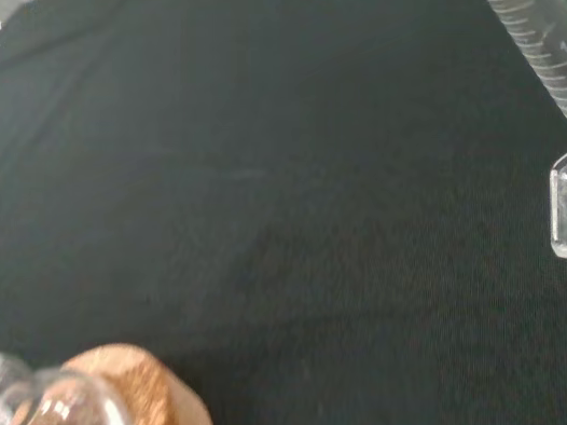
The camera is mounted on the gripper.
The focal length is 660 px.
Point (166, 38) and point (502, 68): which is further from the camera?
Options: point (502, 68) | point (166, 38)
point (166, 38)
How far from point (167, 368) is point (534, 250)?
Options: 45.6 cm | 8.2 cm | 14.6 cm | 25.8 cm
14.6 cm
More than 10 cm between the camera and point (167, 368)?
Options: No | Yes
Yes
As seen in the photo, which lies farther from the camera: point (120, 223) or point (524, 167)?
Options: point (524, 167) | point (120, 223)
point (120, 223)
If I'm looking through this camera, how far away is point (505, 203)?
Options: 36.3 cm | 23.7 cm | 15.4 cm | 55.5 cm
23.7 cm
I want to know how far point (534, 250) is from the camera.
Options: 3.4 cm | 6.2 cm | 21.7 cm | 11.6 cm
21.7 cm
